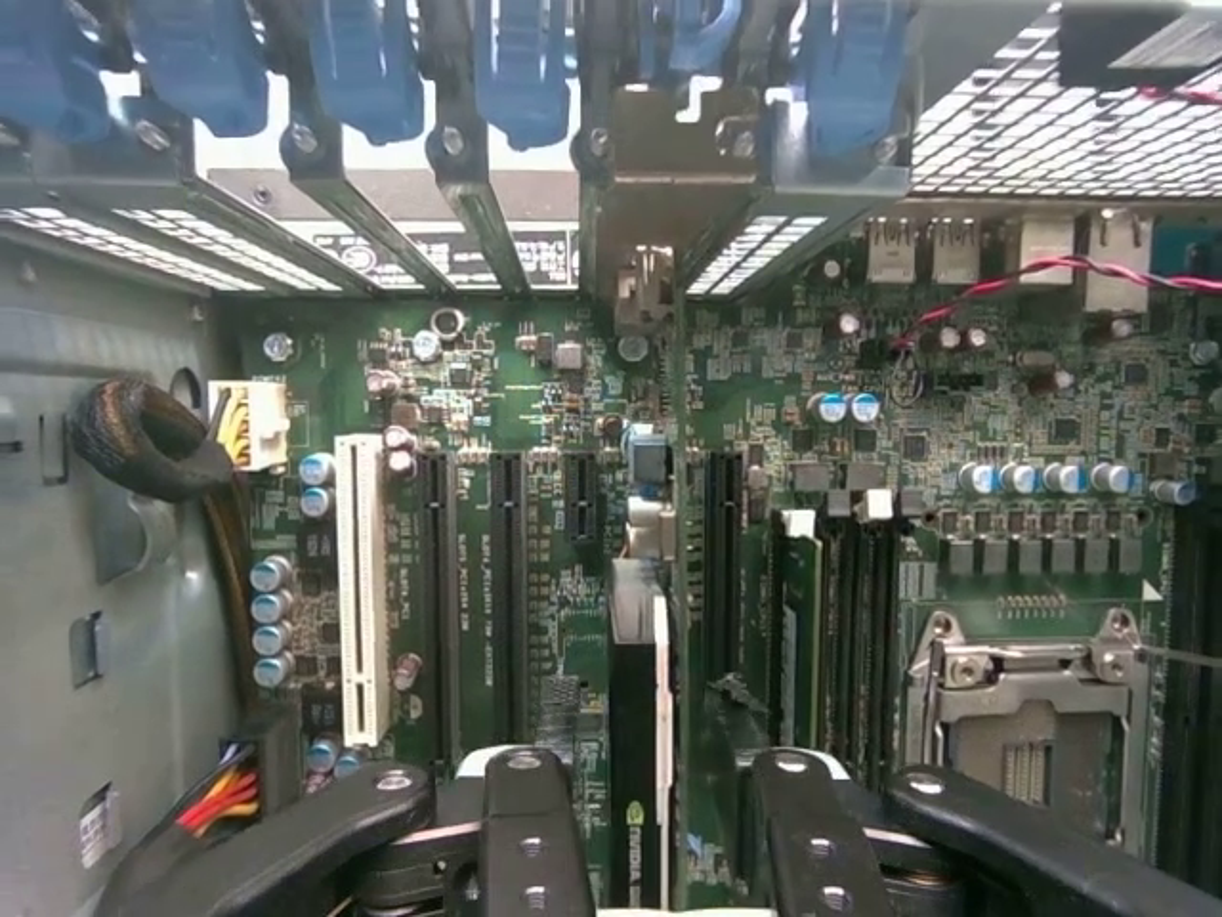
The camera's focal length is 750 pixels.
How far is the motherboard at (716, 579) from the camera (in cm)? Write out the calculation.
Real size ≈ 27.1 cm
Endpoints: (257, 630), (1172, 529)
Size in pixels = √((1172 − 257)² + (630 − 529)²) = 921 px
Distance from the camera = focal length × real size ÷ size in pixels = 750 × 27.1 ÷ 921 = 22.1 cm
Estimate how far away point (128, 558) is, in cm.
17.0
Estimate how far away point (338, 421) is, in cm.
21.3
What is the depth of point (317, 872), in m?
0.08
